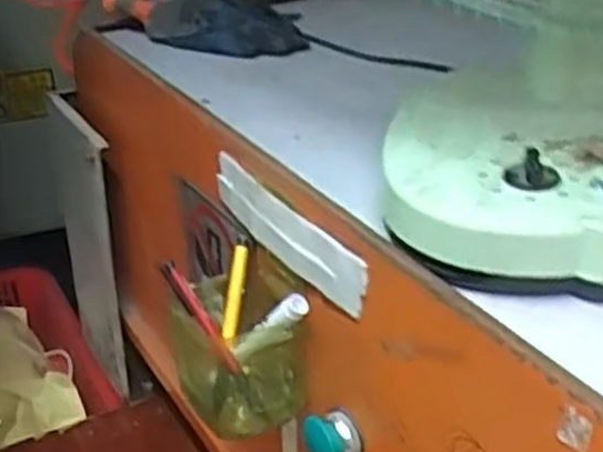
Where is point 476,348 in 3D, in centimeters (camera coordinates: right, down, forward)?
(8.6, 6.1, 41.9)

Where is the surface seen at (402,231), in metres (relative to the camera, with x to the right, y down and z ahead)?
(0.055, 0.004, 0.474)

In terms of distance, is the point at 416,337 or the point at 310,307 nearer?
the point at 416,337

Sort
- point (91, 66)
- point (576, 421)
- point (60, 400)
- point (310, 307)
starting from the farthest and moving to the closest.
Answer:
point (60, 400), point (91, 66), point (310, 307), point (576, 421)

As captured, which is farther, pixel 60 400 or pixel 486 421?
pixel 60 400

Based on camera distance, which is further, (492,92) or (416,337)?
(492,92)

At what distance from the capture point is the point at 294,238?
55.2cm

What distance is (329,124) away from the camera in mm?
649

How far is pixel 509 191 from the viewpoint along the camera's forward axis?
0.455m

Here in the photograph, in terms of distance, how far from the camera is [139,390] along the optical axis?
0.997 metres

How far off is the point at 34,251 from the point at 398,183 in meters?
1.241

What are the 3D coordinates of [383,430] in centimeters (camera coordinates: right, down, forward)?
(5.0, 12.6, 51.4)

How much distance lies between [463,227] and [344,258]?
0.090m

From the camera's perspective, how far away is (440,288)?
45.1 cm

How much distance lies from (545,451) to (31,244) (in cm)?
134.1

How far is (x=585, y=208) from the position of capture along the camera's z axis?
44.0 centimetres

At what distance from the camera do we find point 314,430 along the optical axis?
56.2cm

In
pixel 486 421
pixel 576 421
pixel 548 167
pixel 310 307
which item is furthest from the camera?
pixel 310 307

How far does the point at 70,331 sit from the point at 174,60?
601mm

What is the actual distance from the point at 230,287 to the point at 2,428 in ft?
2.208

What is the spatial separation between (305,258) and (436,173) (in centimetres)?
11.0

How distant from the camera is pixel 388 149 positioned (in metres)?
0.516

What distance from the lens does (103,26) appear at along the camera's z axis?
0.912m
